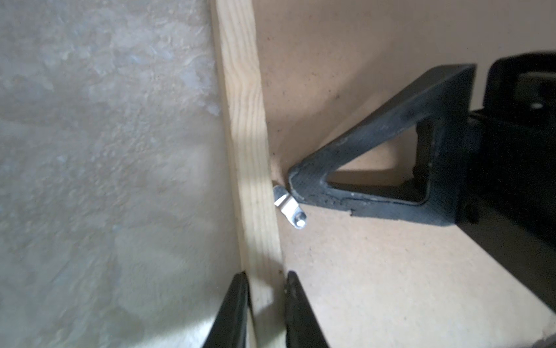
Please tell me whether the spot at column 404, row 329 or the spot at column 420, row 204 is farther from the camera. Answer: the spot at column 404, row 329
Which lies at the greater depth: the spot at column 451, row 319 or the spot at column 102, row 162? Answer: the spot at column 451, row 319
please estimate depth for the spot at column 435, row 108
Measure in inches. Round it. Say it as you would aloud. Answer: three inches
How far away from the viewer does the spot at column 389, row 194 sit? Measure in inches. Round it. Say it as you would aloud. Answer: four inches
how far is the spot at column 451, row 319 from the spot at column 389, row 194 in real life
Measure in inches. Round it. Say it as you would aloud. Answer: four inches
